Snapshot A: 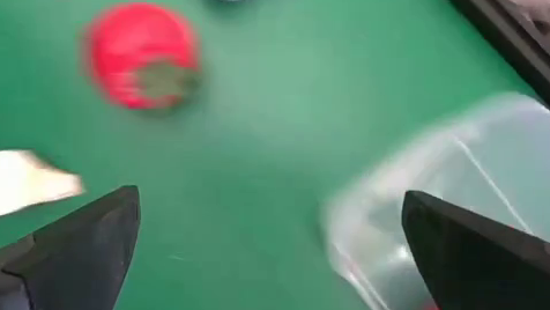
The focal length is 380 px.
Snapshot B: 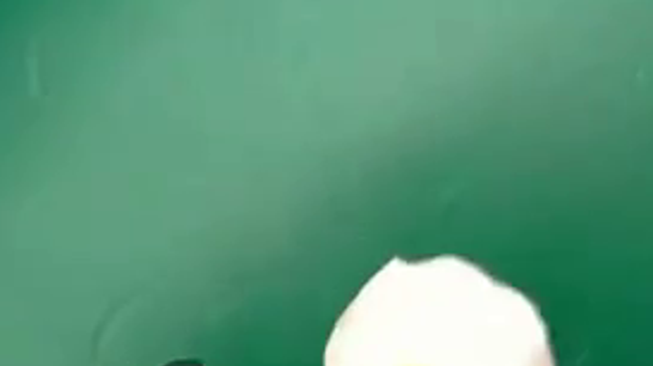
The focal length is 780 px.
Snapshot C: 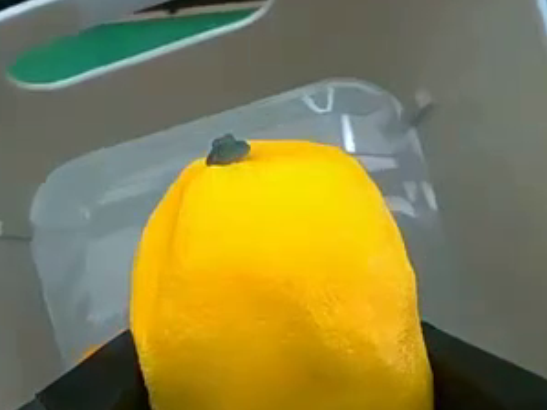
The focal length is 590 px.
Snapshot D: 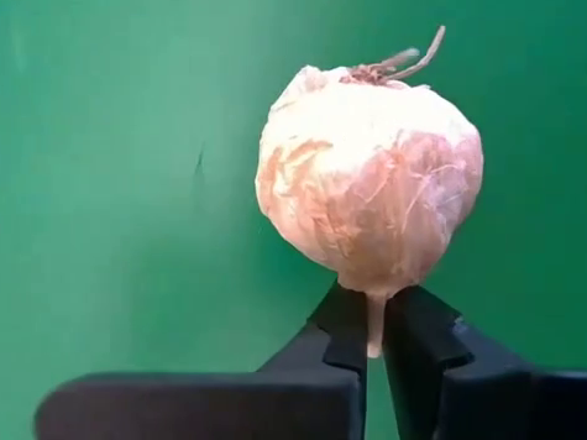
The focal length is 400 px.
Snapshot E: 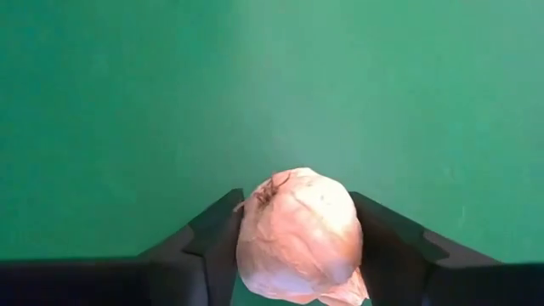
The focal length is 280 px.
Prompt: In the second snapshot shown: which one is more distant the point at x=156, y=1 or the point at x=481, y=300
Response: the point at x=156, y=1

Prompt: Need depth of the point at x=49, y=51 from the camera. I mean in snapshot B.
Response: 14.8 cm

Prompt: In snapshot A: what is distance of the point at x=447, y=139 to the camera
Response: 28.7 cm

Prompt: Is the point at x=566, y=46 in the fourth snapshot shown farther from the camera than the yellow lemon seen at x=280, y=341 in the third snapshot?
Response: yes

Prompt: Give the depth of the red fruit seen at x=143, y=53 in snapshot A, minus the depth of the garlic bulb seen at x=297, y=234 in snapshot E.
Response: 12.4 cm

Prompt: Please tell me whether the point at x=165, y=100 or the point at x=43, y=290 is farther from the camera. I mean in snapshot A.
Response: the point at x=165, y=100

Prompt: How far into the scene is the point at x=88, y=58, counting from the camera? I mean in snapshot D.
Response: 12.6 cm

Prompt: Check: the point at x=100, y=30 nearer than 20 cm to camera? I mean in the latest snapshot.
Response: yes

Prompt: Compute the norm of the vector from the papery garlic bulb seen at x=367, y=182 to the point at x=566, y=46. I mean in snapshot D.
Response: 11.0 cm

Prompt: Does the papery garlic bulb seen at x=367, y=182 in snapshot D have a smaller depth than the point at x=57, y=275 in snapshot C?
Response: yes

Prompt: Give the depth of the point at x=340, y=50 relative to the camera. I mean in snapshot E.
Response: 15.1 cm

